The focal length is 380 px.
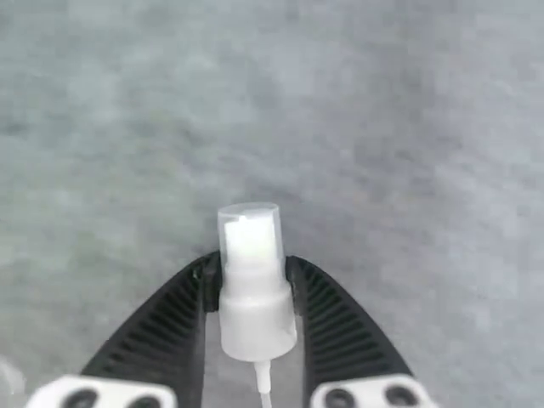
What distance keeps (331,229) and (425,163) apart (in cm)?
4.4

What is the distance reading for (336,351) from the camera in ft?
0.296

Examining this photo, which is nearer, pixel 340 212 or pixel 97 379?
pixel 97 379

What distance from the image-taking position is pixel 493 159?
0.501 feet

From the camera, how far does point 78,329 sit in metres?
0.116

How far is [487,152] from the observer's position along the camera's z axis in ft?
0.496

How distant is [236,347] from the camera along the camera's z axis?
119mm

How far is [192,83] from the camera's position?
11.4cm

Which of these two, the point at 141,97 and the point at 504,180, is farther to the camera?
the point at 504,180

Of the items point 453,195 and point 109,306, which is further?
point 453,195

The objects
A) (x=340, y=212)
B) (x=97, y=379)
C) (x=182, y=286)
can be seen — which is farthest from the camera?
(x=340, y=212)

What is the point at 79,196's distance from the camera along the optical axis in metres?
0.110

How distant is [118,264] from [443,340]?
0.429ft

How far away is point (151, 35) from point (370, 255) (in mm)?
103

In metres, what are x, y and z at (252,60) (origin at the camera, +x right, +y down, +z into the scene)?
(-0.009, -0.044, 0.119)

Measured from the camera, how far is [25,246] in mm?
108

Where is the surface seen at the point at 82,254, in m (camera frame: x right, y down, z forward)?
(-0.058, 0.015, 0.113)

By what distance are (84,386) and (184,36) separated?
92mm

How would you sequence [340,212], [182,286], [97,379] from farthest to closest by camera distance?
[340,212]
[182,286]
[97,379]

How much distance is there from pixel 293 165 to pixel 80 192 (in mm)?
65

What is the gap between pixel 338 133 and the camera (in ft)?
0.427

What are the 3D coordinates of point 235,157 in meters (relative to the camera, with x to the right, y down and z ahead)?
(-0.014, -0.015, 0.121)

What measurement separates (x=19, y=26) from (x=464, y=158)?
0.491ft
